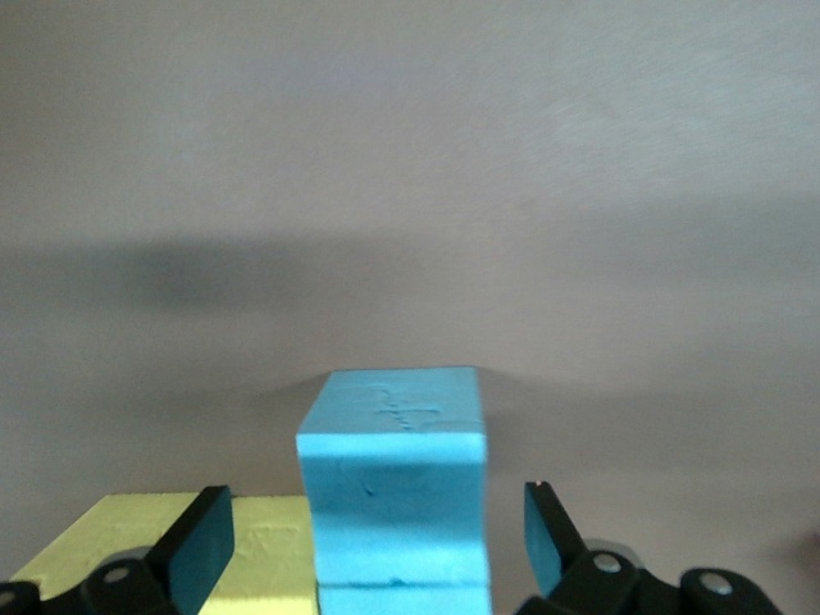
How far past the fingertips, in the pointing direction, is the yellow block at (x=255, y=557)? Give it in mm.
29 millimeters
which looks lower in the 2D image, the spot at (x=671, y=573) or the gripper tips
the spot at (x=671, y=573)
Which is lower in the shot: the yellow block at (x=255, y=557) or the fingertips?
the yellow block at (x=255, y=557)
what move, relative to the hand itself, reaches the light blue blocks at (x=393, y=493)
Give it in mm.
right: 4 millimeters, down: 2 millimeters, forward: 2 millimeters
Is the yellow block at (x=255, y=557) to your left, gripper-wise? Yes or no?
yes
